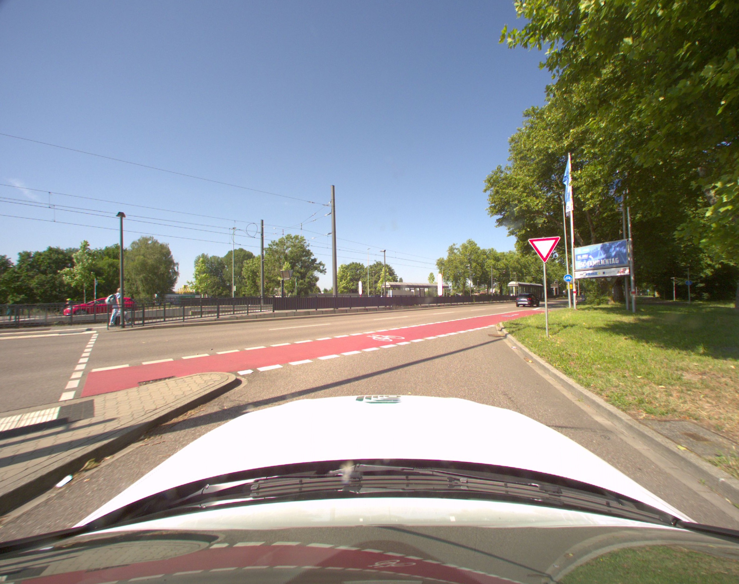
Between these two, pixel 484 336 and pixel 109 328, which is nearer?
pixel 484 336

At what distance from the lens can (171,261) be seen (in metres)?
59.2

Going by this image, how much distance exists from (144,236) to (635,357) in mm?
74168

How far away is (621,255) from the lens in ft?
54.6

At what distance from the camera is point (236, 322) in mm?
13592

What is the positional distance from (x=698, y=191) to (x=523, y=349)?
431 cm

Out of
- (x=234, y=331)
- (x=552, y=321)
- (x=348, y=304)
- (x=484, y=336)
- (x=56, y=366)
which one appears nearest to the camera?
(x=56, y=366)

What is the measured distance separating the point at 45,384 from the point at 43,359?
2.47m

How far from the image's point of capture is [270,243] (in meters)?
62.0

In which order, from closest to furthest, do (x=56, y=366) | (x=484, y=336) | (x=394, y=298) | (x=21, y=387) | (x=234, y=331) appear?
(x=21, y=387) < (x=56, y=366) < (x=484, y=336) < (x=234, y=331) < (x=394, y=298)

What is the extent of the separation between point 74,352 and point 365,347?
24.1ft

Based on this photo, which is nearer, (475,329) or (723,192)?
(723,192)

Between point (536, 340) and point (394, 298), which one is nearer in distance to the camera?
point (536, 340)

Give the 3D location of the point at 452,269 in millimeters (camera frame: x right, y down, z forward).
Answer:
(22398, -5819, 79619)

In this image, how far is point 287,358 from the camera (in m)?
6.44

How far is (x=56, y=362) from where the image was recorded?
238 inches

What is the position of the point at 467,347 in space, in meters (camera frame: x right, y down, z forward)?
(2.61, 1.59, 7.78)

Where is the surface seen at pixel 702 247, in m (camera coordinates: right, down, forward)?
(5.05, -0.65, 4.26)

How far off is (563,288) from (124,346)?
4370 centimetres

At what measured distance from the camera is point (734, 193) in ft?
11.8

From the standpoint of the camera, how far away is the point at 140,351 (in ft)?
23.3

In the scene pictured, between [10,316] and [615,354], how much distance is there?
2005 centimetres

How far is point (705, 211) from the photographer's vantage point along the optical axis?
3782mm
